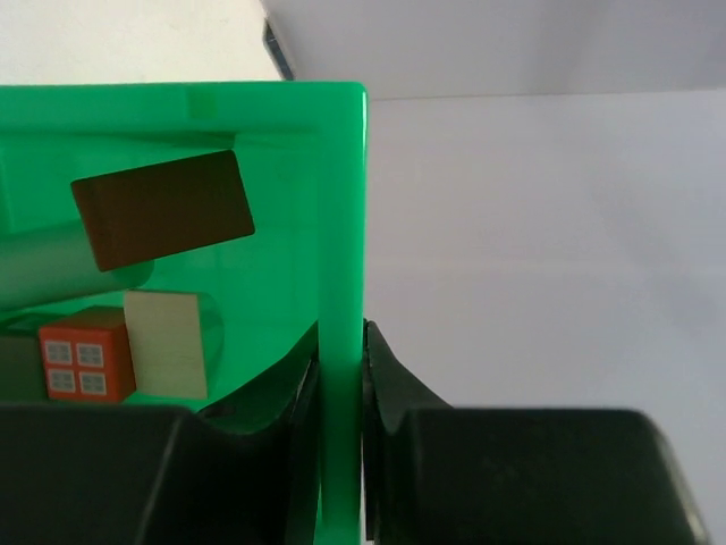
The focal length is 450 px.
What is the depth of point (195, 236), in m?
0.142
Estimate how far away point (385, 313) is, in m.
0.594
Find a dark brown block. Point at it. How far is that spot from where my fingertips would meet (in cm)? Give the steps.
Where the fingertips would meet: at (344, 328), depth ≈ 14.9 cm
Dark brown block: at (165, 209), depth ≈ 13.9 cm
Forward = object depth - fingertip depth = 13.9 - 14.9 = -1.0 cm
Right of the fingertips ≈ -5.6 cm
Down from the fingertips ≈ -3.9 cm
Distance = √(forward² + right² + down²) = √((-1.0)² + (-5.6)² + (-3.9)²) = 6.9 cm
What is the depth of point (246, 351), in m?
0.192
